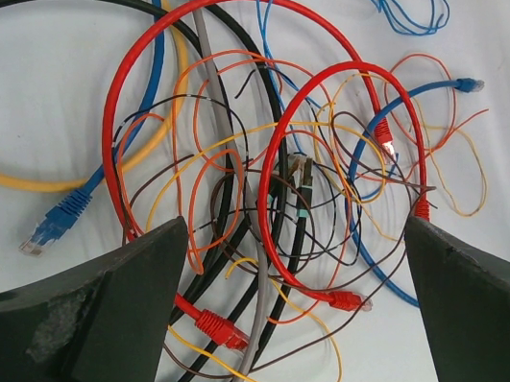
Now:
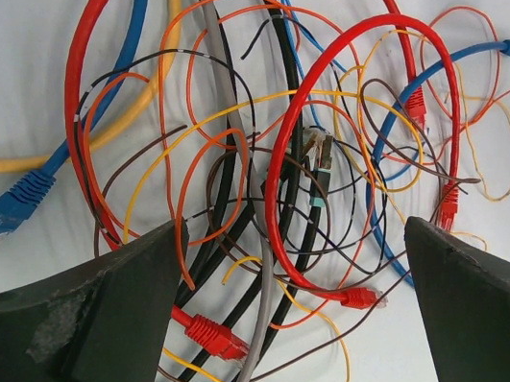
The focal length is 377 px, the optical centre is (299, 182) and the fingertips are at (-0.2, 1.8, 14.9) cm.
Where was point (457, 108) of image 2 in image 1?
[420, 135]
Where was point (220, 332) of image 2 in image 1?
[224, 323]
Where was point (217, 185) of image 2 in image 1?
[219, 201]
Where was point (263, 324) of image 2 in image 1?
[261, 316]
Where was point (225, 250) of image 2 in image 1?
[227, 256]
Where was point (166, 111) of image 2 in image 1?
[177, 143]
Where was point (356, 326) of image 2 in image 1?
[344, 325]
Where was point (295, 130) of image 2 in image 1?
[280, 153]
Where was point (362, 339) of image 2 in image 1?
[351, 341]
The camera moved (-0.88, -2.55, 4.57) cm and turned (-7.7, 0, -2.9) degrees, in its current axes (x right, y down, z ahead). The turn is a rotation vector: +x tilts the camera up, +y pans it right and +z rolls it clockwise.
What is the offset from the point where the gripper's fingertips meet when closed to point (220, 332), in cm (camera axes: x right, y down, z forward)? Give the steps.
Match in image 1: (224, 323)
Lens distortion: small
Without the rotation = (224, 323) rotated by (7.7, 0, 2.9) degrees = (221, 264)
Parallax in y = 264 - 332 = -68 px
Pixels from centre = 264 - 182 = 82 px
Depth = (focal length * move down - pixels from centre * move ahead) / parallax = (377 * (-2.55) - 82 * 4.57) / (-68) = (-961.35 - 374.74) / (-68) = -1336.09 / (-68) = 19.6 cm
Right of the camera = (x - centre x) * depth / focal length = (220 - 299) * 19.6 / 377 = -4.1 cm
Down from the camera = (y - centre y) * depth / focal length = (332 - 182) * 19.6 / 377 = 7.8 cm
From the fingertips = (right, down, depth) - fingertips = (-4.1, 7.8, 19.6) - (-0.2, 1.8, 14.9) = (-3.9, 6.0, 4.7) cm
Would the fingertips close on that exact spot? no
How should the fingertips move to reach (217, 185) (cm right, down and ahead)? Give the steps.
Match in image 1: (219, 201)
Lens distortion: small
Without the rotation = (219, 201) rotated by (7.7, 0, 2.9) degrees = (219, 146)
Parallax in y = 146 - 185 = -39 px
Pixels from centre = 146 - 182 = -36 px
Depth = (focal length * move down - pixels from centre * move ahead) / parallax = (377 * (-2.55) - (-36) * 4.57) / (-39) = (-961.35 - (-164.52)) / (-39) = -796.83 / (-39) = 20.4 cm
Right of the camera = (x - centre x) * depth / focal length = (217 - 299) * 20.4 / 377 = -4.4 cm
Down from the camera = (y - centre y) * depth / focal length = (185 - 182) * 20.4 / 377 = 0.2 cm
From the fingertips = (right, down, depth) - fingertips = (-4.4, 0.2, 20.4) - (-0.2, 1.8, 14.9) = (-4.2, -1.6, 5.5) cm
Would the fingertips close on that exact spot? no
